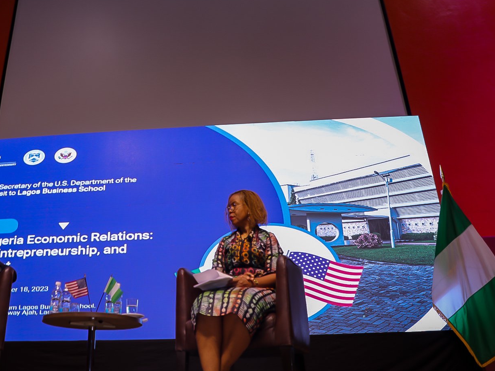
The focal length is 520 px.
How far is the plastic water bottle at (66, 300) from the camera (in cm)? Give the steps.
Endpoints: (66, 288), (63, 312)
True size ≈ 14.9 cm
Size in pixels = √((66 - 63)² + (312 - 288)²) = 24 px
Depth = focal length · true size / size in pixels = 520 · 14.9 / 24 = 322.8 cm
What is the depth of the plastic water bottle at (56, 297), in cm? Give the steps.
Endpoints: (57, 281), (54, 312)
True size ≈ 20.2 cm
Size in pixels = √((57 - 54)² + (312 - 281)²) = 31 px
Depth = focal length · true size / size in pixels = 520 · 20.2 / 31 = 338.8 cm
